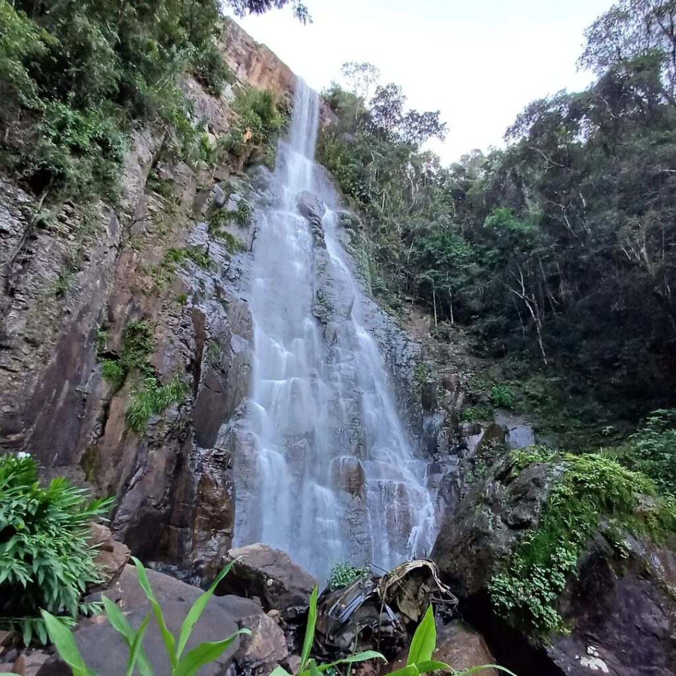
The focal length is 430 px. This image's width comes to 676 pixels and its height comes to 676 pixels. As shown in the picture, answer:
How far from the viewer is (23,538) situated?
3072 millimetres

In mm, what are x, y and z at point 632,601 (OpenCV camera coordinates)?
(2743, 2460, 4027)

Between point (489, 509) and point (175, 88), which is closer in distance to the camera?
point (489, 509)

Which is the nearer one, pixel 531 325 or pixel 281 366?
pixel 281 366

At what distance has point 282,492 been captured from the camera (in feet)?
27.5

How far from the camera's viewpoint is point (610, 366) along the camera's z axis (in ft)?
38.9

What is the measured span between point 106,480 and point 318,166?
1795cm

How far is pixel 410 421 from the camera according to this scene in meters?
11.6

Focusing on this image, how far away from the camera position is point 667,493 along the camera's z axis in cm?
591

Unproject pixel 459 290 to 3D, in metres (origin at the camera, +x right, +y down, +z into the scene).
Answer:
(4.77, -1.86, 16.98)

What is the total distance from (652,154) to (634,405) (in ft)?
21.1

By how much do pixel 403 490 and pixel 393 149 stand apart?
57.2ft

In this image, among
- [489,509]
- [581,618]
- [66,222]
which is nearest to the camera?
[581,618]

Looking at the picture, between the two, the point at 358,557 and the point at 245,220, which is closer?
the point at 358,557

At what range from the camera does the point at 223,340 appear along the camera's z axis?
8.88 metres

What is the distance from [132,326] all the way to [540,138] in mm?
14342

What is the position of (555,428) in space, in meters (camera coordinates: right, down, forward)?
(5.71, 2.38, 11.33)

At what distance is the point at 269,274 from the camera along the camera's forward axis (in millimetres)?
13188

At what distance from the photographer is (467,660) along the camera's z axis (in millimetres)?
3965

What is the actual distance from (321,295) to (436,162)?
1443 centimetres

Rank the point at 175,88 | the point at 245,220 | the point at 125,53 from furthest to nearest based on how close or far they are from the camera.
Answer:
the point at 245,220 > the point at 175,88 > the point at 125,53

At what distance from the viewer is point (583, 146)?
46.1ft

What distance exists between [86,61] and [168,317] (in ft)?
13.7
